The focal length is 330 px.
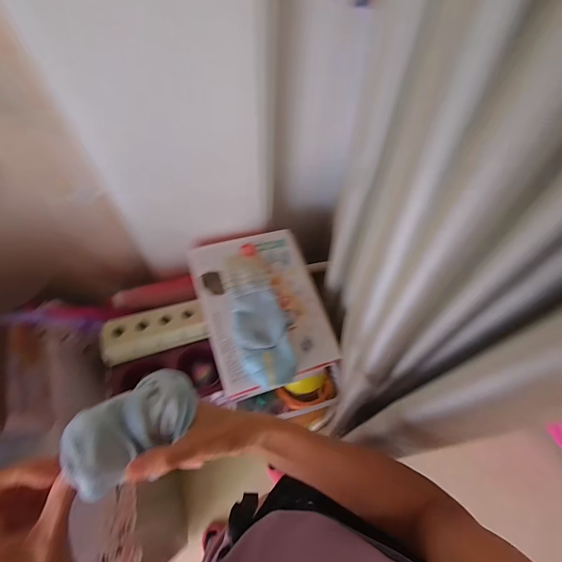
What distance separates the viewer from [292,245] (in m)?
0.731

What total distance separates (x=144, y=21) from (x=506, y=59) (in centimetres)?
65.6

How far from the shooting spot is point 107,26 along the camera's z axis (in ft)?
1.572

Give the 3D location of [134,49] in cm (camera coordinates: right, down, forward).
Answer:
(-22.4, -35.5, 51.7)

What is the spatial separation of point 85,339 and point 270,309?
1.448ft

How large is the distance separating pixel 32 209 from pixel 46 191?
0.138ft

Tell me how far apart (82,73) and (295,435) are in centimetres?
55.9

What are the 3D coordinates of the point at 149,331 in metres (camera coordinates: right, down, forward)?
(-0.265, 0.102, 0.672)

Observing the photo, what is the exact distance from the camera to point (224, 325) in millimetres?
616

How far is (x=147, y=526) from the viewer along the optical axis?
1.048 m

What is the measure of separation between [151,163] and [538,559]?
203.2cm

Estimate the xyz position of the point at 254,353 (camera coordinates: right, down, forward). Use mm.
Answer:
(-45, 125, 574)

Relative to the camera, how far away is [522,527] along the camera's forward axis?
1394mm

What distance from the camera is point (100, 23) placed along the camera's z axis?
18.54 inches

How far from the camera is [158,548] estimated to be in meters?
1.071

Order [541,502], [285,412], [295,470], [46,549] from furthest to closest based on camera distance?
[541,502] → [285,412] → [295,470] → [46,549]

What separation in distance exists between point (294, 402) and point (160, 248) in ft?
1.463

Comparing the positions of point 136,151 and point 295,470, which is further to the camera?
point 136,151

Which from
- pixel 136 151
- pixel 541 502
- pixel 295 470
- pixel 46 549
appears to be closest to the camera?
pixel 46 549

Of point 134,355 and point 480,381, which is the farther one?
point 134,355

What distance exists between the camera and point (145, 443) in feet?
0.916

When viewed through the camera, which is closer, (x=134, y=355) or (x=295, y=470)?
(x=295, y=470)

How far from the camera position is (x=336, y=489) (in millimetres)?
334
